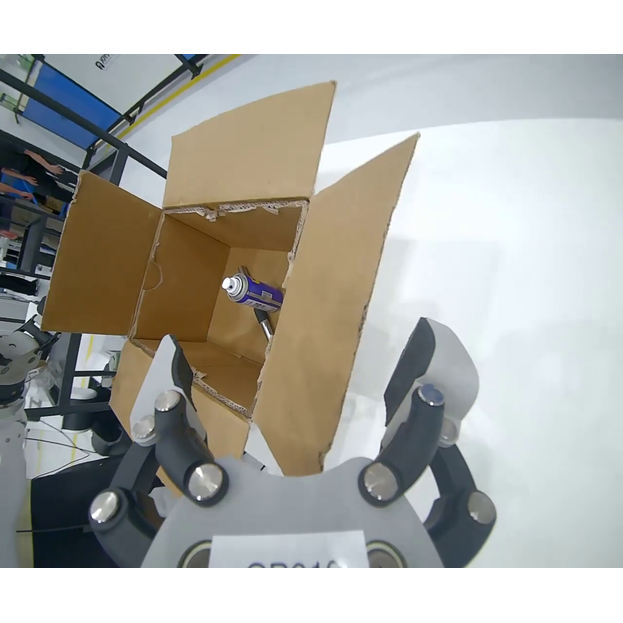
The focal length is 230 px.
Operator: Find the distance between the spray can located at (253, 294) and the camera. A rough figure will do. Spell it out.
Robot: Thirty-six centimetres.
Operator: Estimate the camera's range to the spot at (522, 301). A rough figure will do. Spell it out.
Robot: Twenty-five centimetres.
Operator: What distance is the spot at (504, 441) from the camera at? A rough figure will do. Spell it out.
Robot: Twenty-four centimetres.
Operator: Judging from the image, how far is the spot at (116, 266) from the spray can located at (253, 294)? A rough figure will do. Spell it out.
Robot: Twenty-four centimetres.
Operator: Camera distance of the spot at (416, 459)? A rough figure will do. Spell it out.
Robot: Six centimetres.
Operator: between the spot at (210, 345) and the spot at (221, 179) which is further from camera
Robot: The spot at (210, 345).
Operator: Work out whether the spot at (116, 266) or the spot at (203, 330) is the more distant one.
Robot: The spot at (203, 330).
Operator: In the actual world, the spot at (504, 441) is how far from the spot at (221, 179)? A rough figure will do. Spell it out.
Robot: Forty-six centimetres.
